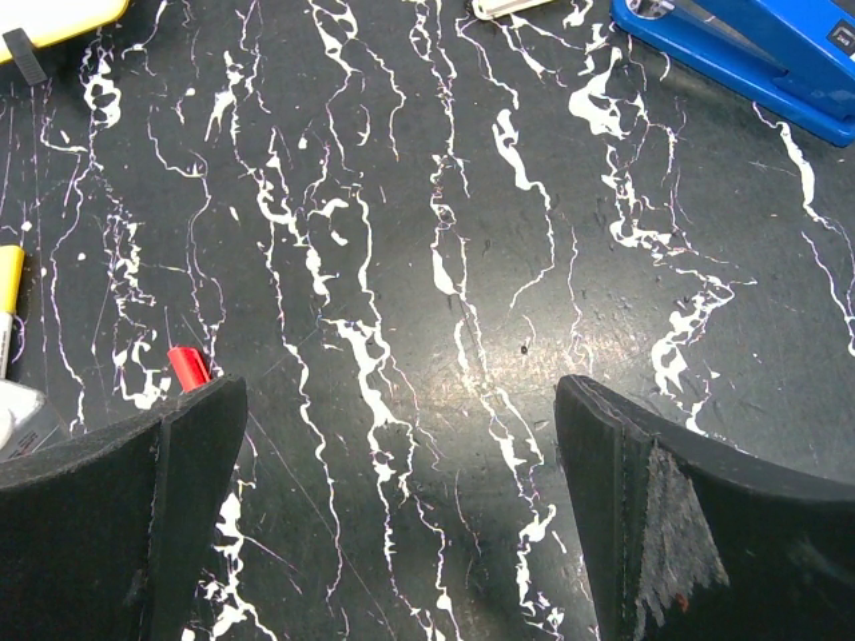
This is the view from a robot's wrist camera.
Operator: If the blue stapler and the yellow cap @ x=14, y=254 traded places in a tray, with the yellow cap @ x=14, y=254 moving to where the blue stapler is, which way in the image would the yellow cap @ x=14, y=254 move, left or right?
a. right
b. left
Robot: a. right
Operator: If you scanned the image starting at its right edge, which would you reach last, the blue stapler or the red pen cap @ x=185, y=359?
a. the red pen cap
b. the blue stapler
Robot: a. the red pen cap
Operator: To widen the gap between the red pen cap @ x=185, y=359 and the yellow cap @ x=14, y=254, which way in the picture should the red pen cap @ x=185, y=359 be slid, right or left?
a. right
b. left
Robot: a. right
